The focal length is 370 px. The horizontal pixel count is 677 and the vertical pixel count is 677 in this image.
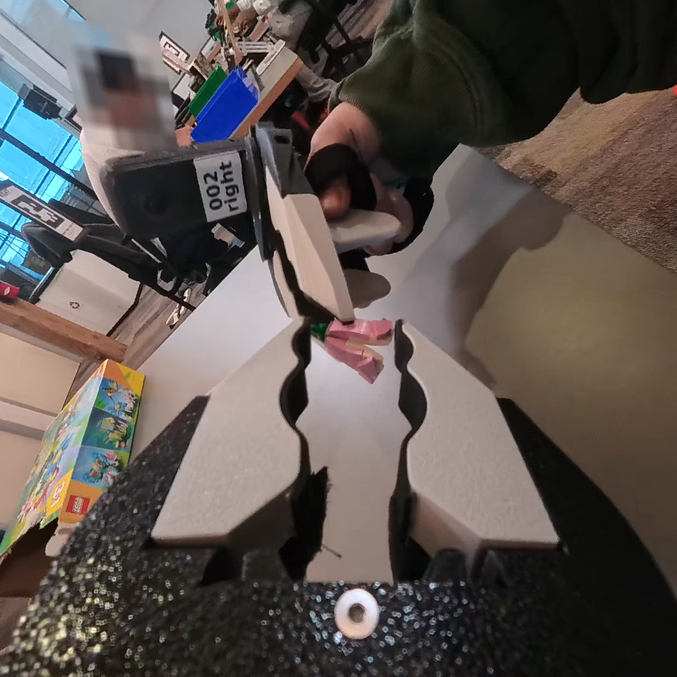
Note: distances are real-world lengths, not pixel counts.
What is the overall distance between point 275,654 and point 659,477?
16.4 cm

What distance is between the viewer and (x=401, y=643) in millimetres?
44

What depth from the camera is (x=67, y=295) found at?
3.979 m

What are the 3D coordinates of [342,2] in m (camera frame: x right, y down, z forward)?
(0.038, -2.224, 2.581)

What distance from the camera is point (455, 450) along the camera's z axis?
0.077 m

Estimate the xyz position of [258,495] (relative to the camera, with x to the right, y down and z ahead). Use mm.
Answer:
(-15, 30, 68)

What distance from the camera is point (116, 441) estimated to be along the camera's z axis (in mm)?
498

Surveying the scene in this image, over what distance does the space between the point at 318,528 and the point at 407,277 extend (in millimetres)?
198

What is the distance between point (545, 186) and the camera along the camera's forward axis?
115.3 cm

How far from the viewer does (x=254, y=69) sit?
1.870 metres

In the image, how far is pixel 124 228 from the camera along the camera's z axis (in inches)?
8.89

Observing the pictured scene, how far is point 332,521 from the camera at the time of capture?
0.753 ft

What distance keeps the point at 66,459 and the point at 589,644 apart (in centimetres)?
57.1

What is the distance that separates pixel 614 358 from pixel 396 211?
5.60 inches

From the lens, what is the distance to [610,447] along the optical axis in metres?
0.151

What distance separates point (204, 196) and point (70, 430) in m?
0.450

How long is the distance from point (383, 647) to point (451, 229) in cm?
28.6

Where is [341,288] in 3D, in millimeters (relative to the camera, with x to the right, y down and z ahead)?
(2, -19, 146)
